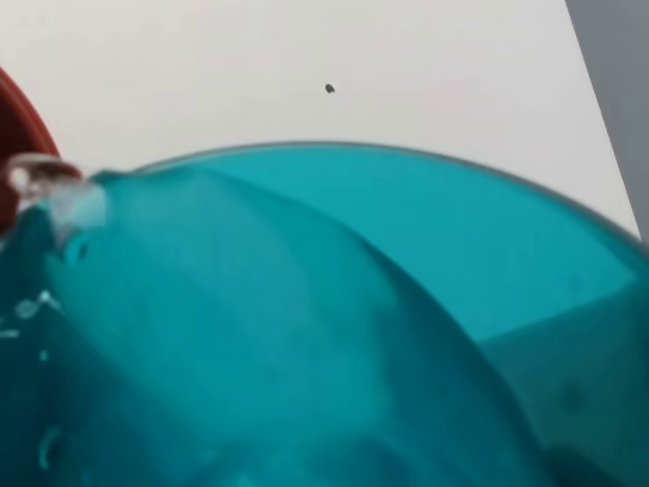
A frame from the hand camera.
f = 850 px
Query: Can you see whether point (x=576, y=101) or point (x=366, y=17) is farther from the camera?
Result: point (x=576, y=101)
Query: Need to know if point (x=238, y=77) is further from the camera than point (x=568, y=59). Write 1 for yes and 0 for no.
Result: 0
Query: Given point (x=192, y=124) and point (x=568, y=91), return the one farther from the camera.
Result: point (x=568, y=91)
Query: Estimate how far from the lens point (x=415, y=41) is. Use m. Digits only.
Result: 0.330
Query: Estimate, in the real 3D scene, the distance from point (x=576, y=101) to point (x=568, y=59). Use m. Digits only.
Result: 0.019
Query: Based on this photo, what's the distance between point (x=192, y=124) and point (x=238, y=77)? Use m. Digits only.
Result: 0.026
